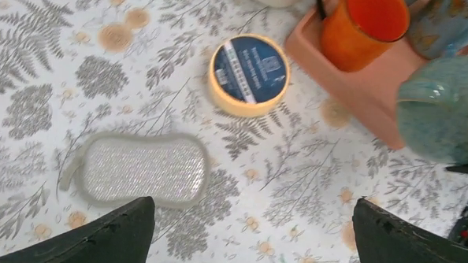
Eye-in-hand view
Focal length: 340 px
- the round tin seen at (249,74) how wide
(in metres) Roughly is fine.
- About 0.11 m
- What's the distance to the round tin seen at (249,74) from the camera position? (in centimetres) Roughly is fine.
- About 43 cm
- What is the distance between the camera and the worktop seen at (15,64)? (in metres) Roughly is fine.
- About 0.41 m
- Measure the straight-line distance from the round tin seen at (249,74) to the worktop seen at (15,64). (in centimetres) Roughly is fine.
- About 29 cm
